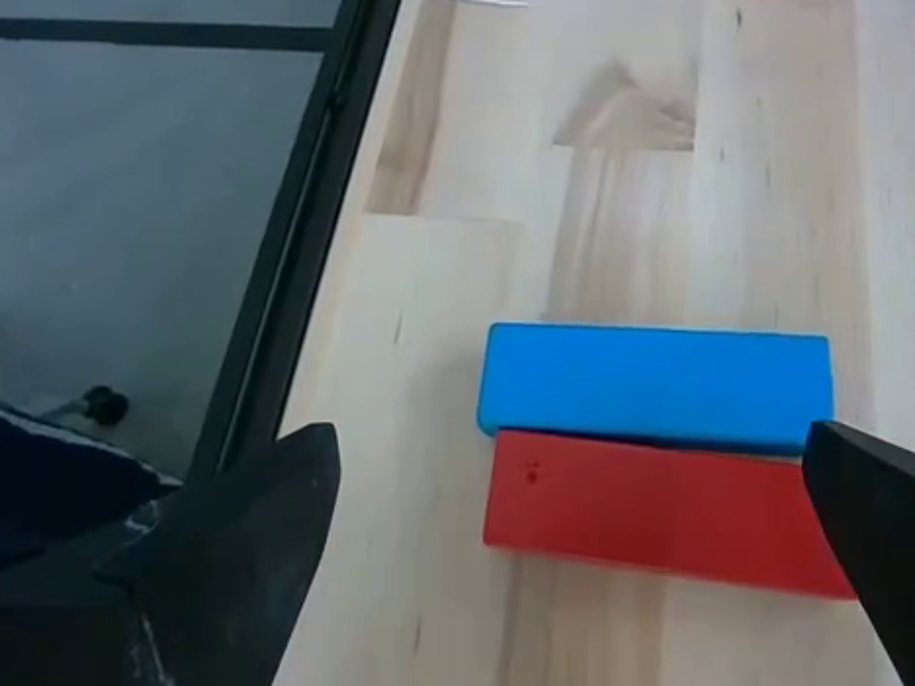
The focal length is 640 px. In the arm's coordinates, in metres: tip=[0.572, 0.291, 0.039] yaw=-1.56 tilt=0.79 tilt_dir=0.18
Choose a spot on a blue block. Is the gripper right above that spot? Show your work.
Blue block: at (718, 389)
Spot straight below the gripper: (597, 484)
Gap right in the image ≈ 0.026 m
Gap up in the image ≈ 0.020 m
Image right, in the arm's axes = (cos(yaw), sin(yaw)) = (cos(-1.56), sin(-1.56)) = (0.011, -1.000)
Image up, in the arm's axes = (-sin(yaw), cos(yaw)) = (1.000, 0.011)
Move = gap right * image right + gap up * image up = 0.026 * (0.011, -1.000) + 0.020 * (1.000, 0.011) = (0.020, -0.026) m
New position = tip + move = (0.572, 0.291) + (0.020, -0.026) = (0.592, 0.265) m
Distance to move = sqrt(0.020^2 + (-0.026)^2) = 0.033 m
Lined up (within 0.02 m)? 0.033 >= 0.02, so no
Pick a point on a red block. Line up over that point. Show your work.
Red block: at (697, 514)
Spot straight below the gripper: (597, 484)
Gap right in the image ≈ 0.020 m
Gap up in the image ≈ -0.006 m
Image right, in the arm's axes = (cos(yaw), sin(yaw)) = (cos(-1.56), sin(-1.56)) = (0.011, -1.000)
Image up, in the arm's axes = (-sin(yaw), cos(yaw)) = (1.000, 0.011)
Move = gap right * image right + gap up * image up = 0.020 * (0.011, -1.000) + (-0.006) * (1.000, 0.011) = (-0.006, -0.020) m
New position = tip + move = (0.572, 0.291) + (-0.006, -0.020) = (0.566, 0.271) m
Distance to move = sqrt((-0.006)^2 + (-0.020)^2) = 0.021 m
Lined up to begin with (within 0.02 m)? 0.021 >= 0.02, so no
